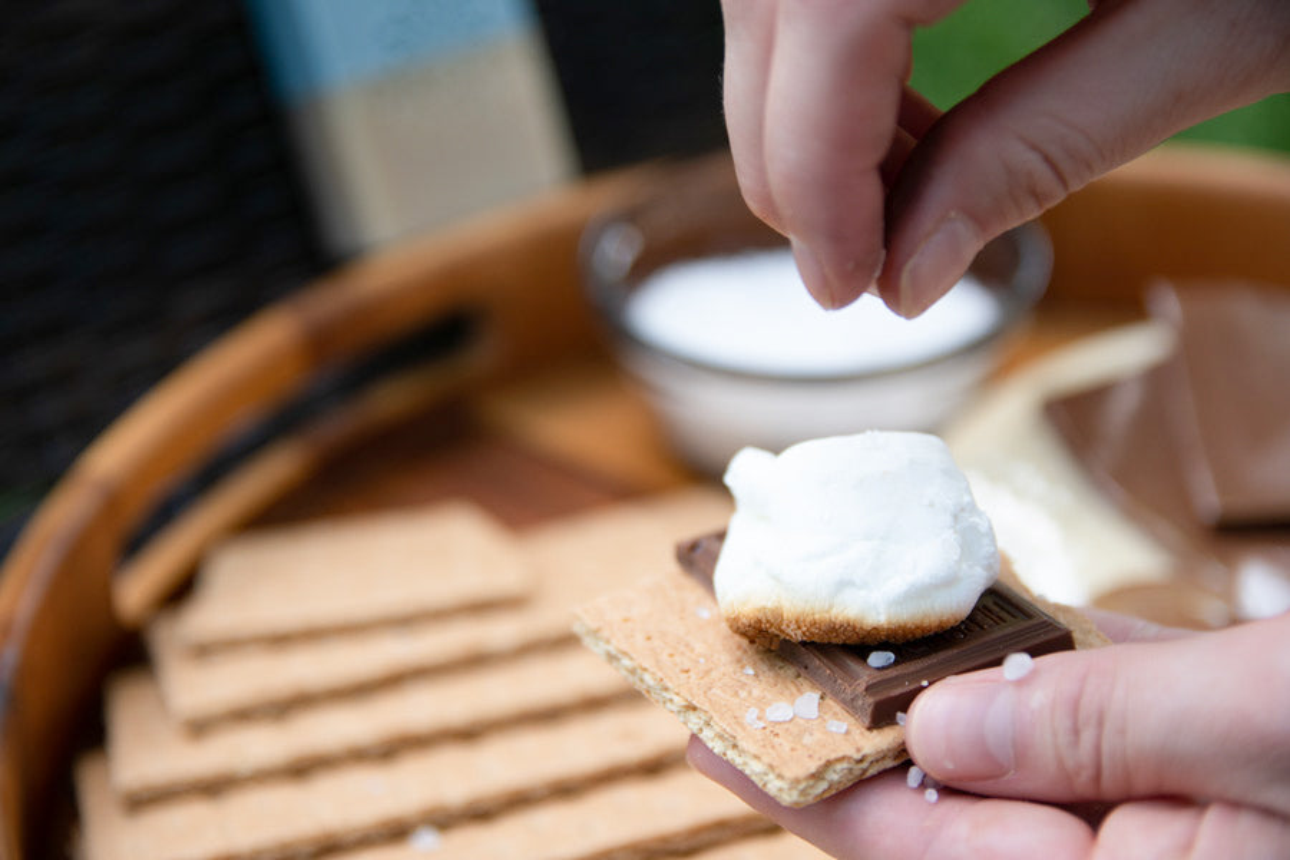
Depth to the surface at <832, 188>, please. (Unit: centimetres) That's 27 centimetres.
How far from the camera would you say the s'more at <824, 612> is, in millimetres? The camera is 276 millimetres from the s'more at <824, 612>.
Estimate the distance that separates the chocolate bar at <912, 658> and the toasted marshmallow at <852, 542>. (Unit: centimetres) They're about 2 centimetres apart.
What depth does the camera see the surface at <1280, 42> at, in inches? Roughly 11 inches.
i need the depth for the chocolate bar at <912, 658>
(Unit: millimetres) Looks like 278 millimetres.
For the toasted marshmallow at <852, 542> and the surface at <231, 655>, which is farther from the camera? It would be the surface at <231, 655>.
